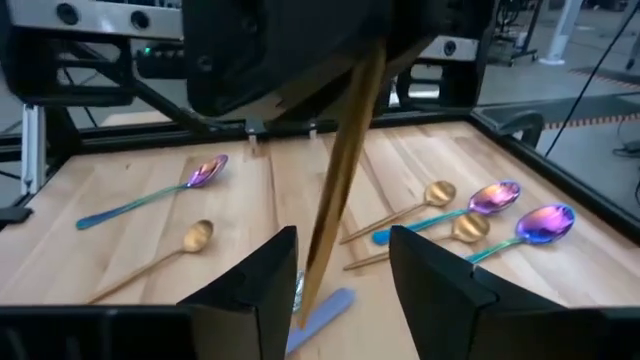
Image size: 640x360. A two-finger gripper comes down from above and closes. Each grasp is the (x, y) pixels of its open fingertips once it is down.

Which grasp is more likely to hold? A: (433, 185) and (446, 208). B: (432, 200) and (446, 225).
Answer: A

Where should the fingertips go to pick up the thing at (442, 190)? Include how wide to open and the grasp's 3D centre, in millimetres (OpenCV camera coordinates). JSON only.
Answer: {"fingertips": [[422, 181], [460, 213]], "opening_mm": 78, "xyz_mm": [165, 19, 435]}

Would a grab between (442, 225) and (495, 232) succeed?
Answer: Yes

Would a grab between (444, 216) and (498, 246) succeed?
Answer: Yes

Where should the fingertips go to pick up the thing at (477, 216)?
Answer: [[443, 223], [496, 241]]

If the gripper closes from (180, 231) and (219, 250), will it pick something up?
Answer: Yes

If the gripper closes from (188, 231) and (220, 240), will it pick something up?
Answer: Yes

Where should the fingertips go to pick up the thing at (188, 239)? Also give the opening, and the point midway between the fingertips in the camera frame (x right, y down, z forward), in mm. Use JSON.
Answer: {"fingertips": [[175, 232], [229, 243]], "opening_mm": 70, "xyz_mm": [-133, 65, 373]}

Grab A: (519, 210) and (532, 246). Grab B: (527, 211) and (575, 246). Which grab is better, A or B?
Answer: B

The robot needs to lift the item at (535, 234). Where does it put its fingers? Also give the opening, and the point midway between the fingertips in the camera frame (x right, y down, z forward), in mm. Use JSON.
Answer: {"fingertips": [[528, 208], [576, 255]], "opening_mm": 81, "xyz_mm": [269, 56, 372]}

